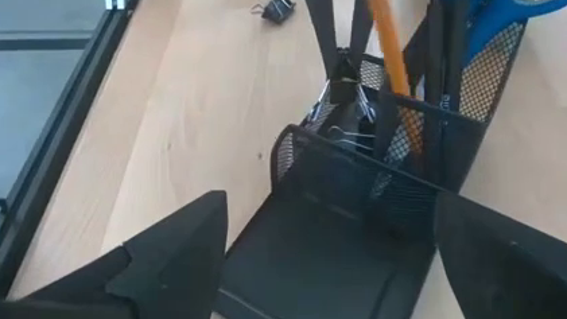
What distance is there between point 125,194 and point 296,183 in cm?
12.4

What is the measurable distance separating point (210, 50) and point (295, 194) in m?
0.185

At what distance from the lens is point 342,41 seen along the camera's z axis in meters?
0.397

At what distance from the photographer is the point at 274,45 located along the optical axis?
40.1 centimetres

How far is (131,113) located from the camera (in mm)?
359

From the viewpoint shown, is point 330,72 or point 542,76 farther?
point 542,76

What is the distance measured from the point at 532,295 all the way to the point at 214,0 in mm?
442

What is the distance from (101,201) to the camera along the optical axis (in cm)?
30.7

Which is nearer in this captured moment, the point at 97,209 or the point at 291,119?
the point at 97,209

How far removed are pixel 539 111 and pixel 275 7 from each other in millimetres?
248

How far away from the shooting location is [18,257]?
285 mm

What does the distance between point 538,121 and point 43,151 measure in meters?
0.378

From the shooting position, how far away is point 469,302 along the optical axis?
89 millimetres

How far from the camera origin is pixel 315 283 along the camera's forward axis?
254 millimetres

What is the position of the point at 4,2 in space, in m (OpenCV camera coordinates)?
(-1.282, -0.727, 2.001)

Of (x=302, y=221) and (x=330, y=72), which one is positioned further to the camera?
(x=302, y=221)

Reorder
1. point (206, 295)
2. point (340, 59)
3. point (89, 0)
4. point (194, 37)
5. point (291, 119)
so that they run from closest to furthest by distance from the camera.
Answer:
point (206, 295)
point (340, 59)
point (291, 119)
point (194, 37)
point (89, 0)

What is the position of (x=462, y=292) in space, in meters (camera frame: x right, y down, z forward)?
(0.038, 0.028, 0.091)

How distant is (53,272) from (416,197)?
225 millimetres

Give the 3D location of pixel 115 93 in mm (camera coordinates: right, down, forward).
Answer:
(-144, -57, 376)

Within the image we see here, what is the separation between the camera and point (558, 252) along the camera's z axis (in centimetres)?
7.0

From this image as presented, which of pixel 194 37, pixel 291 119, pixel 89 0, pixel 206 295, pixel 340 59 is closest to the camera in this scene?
pixel 206 295

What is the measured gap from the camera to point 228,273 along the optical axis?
0.263 m
